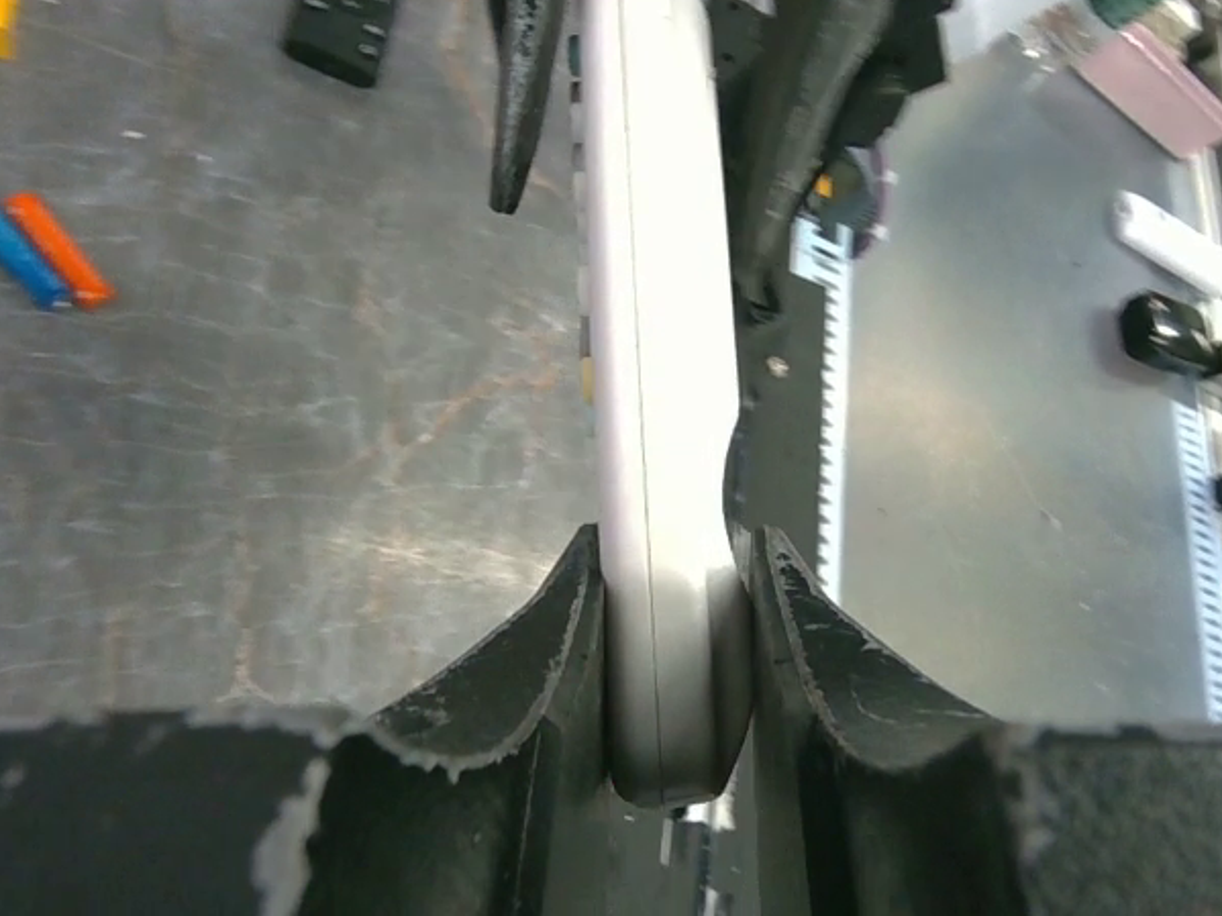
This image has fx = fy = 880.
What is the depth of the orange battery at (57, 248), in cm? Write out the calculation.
Actual size ≈ 4.4 cm
Edges: (14, 195), (101, 303)
Apparent size = √((101 - 14)² + (303 - 195)²) = 139 px
Depth = focal length × actual size / apparent size = 880 × 4.4 / 139 = 27.9 cm
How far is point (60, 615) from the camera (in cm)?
27.8
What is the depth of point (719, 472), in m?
0.12
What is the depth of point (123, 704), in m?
0.28
